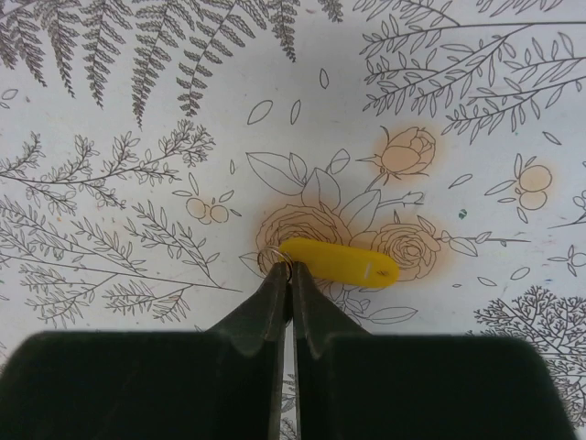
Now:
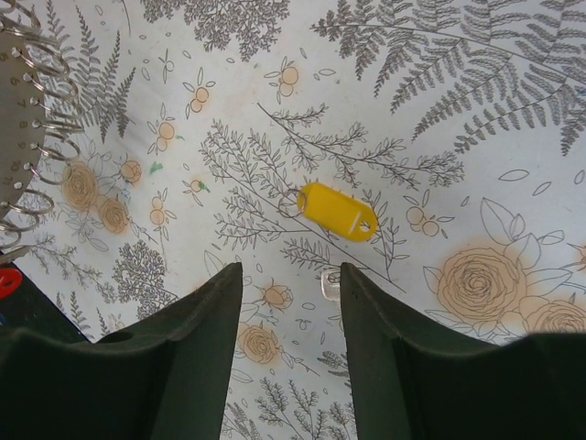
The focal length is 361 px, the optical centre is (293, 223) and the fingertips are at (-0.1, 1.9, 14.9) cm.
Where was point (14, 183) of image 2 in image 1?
out of view
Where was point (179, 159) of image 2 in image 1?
out of view
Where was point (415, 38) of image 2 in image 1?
[63, 4]
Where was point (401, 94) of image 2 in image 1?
[95, 80]
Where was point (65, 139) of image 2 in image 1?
out of view
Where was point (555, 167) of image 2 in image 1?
[293, 80]
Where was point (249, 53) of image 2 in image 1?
out of view
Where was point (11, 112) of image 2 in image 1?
out of view
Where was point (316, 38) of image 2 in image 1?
out of view
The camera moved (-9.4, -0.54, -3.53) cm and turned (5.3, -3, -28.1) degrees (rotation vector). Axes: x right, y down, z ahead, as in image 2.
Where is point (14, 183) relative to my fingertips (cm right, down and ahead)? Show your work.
Match in image 1: out of view, so can't triangulate
Estimated depth ≈ 18.5 cm
Right of the camera ≈ -14.5 cm
Down from the camera ≈ -2.1 cm
Offset = (right, down, depth) − fingertips = (-14.5, -2.1, 18.5) − (-0.1, 1.9, 14.9) = (-14.4, -4.0, 3.6) cm
Between the fingers? no
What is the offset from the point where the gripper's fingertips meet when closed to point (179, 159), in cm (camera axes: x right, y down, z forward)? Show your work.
Match in image 1: out of view, so can't triangulate
Estimated depth ≈ 24.3 cm
Right of the camera = (x − centre x) × depth / focal length = (179 − 293) × 24.3 / 361 = -7.7 cm
Down from the camera = (y − centre y) × depth / focal length = (159 − 223) × 24.3 / 361 = -4.3 cm
Offset = (right, down, depth) − fingertips = (-7.7, -4.3, 24.3) − (-0.1, 1.9, 14.9) = (-7.6, -6.2, 9.4) cm
Between the fingers? no
